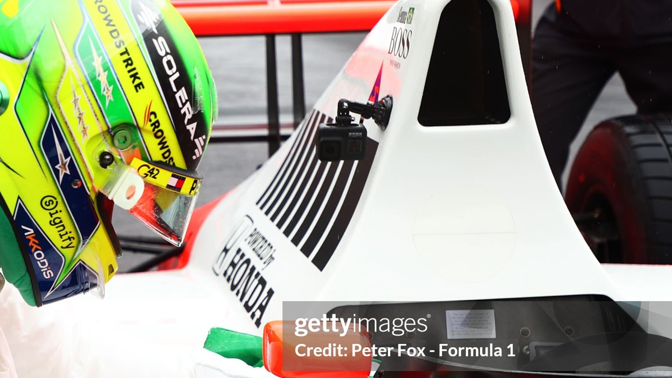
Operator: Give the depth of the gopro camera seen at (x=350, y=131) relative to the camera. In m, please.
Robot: About 1.50m.
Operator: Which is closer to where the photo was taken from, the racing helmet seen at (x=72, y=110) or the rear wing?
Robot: The racing helmet.
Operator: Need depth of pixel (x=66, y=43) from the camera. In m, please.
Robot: About 1.31m.
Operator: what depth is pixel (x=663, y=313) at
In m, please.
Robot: About 1.44m.
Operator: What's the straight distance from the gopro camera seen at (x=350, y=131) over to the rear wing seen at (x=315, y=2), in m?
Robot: About 0.80m.
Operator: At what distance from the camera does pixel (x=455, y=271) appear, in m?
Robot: About 1.47m.
